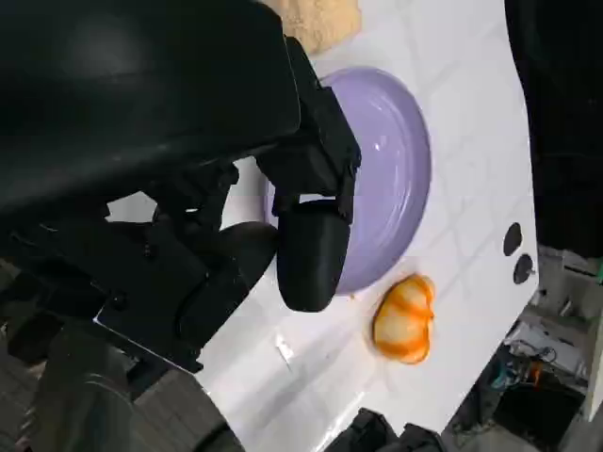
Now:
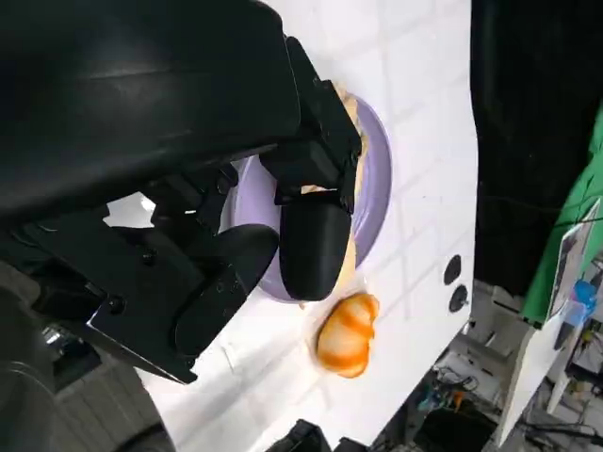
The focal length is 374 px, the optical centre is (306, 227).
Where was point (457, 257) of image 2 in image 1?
[516, 225]
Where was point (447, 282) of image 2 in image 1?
[507, 253]
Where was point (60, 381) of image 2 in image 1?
[140, 385]
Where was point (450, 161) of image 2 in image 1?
[495, 123]
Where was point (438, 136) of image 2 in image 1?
[478, 97]
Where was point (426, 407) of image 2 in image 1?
[500, 384]
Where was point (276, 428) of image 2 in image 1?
[340, 421]
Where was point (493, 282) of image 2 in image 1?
[561, 247]
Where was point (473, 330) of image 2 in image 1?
[545, 299]
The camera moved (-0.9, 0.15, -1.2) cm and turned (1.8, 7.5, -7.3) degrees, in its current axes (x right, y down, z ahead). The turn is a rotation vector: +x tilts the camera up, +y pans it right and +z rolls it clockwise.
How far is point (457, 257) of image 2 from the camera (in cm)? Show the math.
Match in image 1: (516, 225)
Lens distortion: small
Without the rotation = (516, 225) rotated by (-1.8, -7.5, 7.3) degrees = (454, 259)
Parallax in x = 454 - 457 = -3 px, too small to triangulate
Depth ~ 64.4 cm
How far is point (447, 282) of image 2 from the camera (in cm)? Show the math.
Match in image 1: (507, 253)
Lens distortion: small
Without the rotation = (507, 253) rotated by (-1.8, -7.5, 7.3) degrees = (443, 284)
Parallax in x = 443 - 447 = -4 px, too small to triangulate
Depth ~ 64.7 cm
